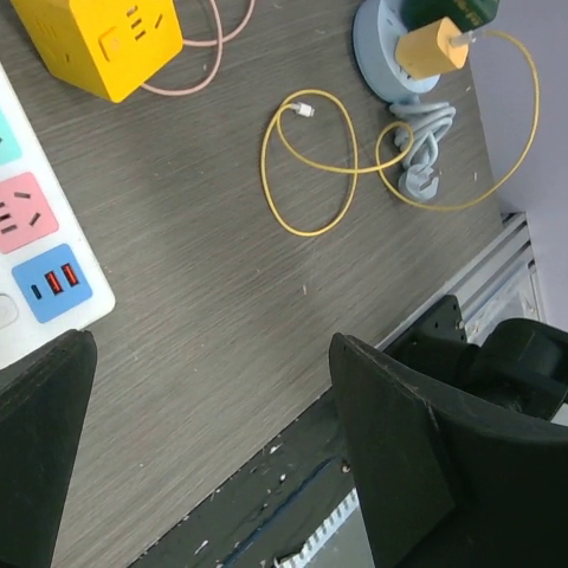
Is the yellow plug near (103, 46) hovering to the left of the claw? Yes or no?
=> yes
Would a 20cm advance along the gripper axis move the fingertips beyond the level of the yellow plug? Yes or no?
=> yes
